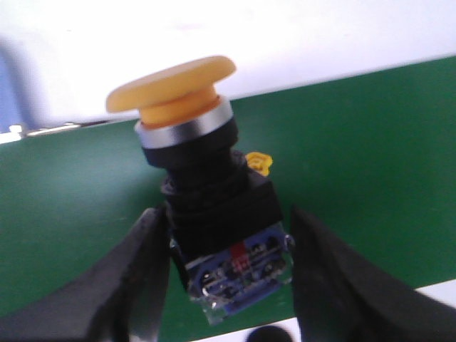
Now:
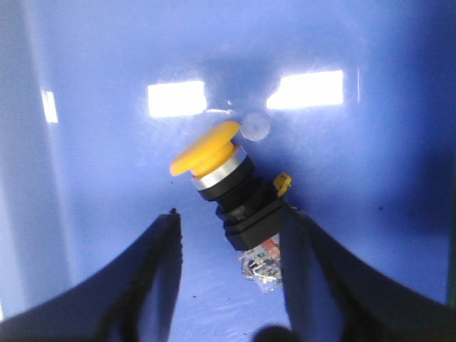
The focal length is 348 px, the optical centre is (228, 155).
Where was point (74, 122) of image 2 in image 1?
out of view
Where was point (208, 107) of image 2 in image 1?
out of view
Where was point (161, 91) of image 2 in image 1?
out of view
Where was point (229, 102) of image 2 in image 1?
out of view
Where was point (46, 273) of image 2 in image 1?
out of view
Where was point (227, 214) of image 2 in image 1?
moved
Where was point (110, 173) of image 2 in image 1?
out of view
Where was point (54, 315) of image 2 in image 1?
on the gripper
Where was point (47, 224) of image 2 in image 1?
out of view
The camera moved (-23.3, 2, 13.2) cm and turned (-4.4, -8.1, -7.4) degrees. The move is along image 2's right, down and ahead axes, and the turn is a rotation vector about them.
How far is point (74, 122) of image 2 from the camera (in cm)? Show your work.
Same point in image 1: out of view, so can't triangulate
Depth by eye: about 18.1 cm
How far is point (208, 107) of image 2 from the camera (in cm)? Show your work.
Same point in image 1: out of view, so can't triangulate
Depth by eye: about 17.9 cm
